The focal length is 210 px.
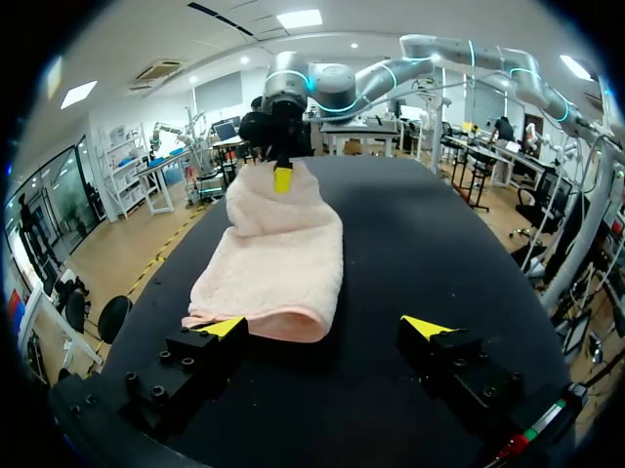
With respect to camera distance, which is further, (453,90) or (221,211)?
(453,90)

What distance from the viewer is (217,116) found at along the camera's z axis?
146.16 inches

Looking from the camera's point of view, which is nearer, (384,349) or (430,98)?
(384,349)

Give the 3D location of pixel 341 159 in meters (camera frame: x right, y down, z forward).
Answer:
(0.083, -0.326, 0.773)

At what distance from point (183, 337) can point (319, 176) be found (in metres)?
0.587

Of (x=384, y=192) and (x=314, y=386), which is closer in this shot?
(x=314, y=386)

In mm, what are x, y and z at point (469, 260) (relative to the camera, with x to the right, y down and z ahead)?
(249, 32, 280)

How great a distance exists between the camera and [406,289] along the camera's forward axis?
252mm

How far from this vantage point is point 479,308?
207mm

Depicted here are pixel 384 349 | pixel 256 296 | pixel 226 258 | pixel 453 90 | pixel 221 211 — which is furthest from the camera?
pixel 453 90

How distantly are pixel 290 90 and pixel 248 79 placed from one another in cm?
473.2

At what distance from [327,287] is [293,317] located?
0.171 feet

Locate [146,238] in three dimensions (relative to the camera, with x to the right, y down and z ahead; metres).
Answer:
(-2.041, -0.036, 1.804)

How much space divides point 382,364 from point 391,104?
4801 mm

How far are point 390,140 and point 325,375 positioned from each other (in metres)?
1.954

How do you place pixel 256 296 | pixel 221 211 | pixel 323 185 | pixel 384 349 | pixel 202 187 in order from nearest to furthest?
pixel 384 349 < pixel 256 296 < pixel 221 211 < pixel 323 185 < pixel 202 187

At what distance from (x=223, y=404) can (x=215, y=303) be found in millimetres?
118

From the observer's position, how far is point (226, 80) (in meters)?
3.225

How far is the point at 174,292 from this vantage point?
0.844 ft

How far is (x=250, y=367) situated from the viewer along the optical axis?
6.96 inches

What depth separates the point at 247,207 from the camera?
0.315 metres

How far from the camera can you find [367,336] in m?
0.203

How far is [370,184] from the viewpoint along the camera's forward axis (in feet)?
1.765
